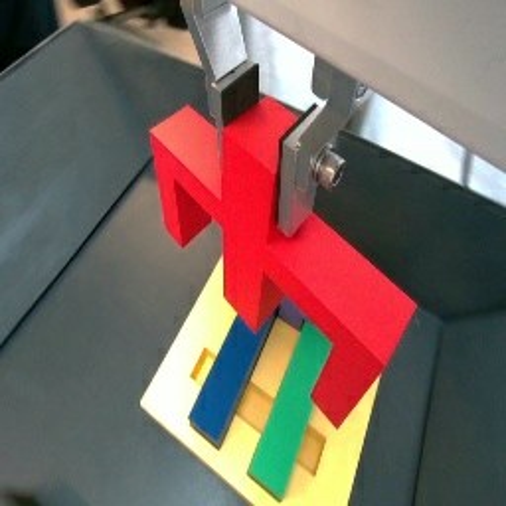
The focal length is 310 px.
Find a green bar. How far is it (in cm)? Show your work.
Location: (273, 463)
Edges: (276, 405), (310, 416)
Size in pixels = sqrt((310 - 276)^2 + (416 - 405)^2) = 36 px
Physical size: about 3.5 cm
Depth = focal length * physical size / size in pixels = 310 * 3.5 / 36 = 30.1 cm
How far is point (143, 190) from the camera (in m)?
0.555
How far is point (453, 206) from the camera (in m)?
0.367
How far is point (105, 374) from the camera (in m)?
0.415
